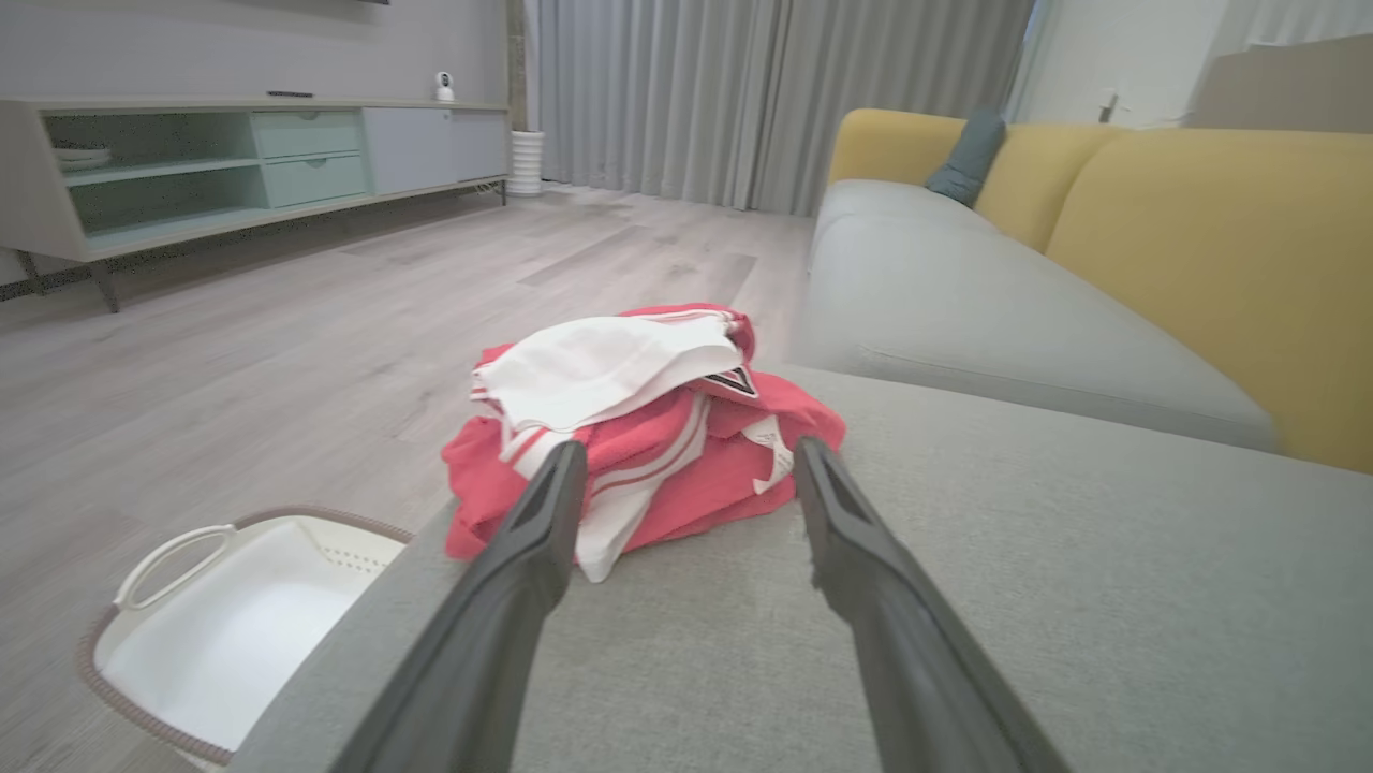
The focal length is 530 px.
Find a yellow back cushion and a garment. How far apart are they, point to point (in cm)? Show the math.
Yellow back cushion: at (1218, 216), depth ~ 83.4 cm
Garment: at (636, 382), depth ~ 25.8 cm
Offset across the image ~ 97.1 cm
Depth offset = 83.4 - 25.8 = 57.6 cm
Straight-line distance = sqrt(offset across the image**2 + depth offset**2) = sqrt(97.1**2 + 57.6**2) = 112.9 cm
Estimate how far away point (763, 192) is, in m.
3.643
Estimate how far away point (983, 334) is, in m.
0.685
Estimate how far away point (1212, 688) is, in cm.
22.2
